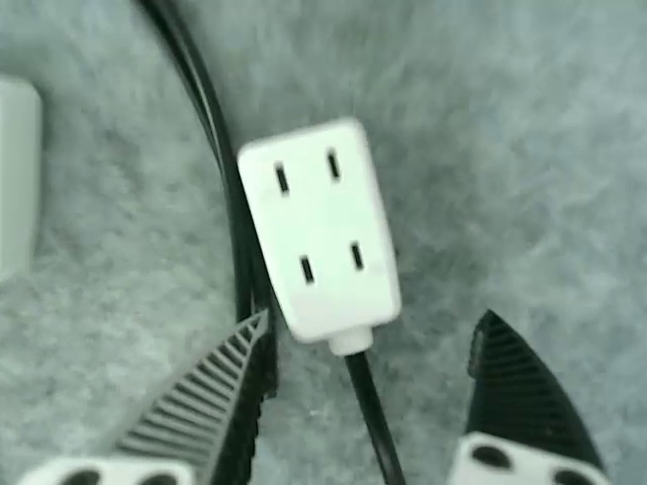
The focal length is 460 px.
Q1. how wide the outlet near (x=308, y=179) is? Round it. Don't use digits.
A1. three centimetres

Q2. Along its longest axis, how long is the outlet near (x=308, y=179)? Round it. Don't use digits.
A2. five centimetres

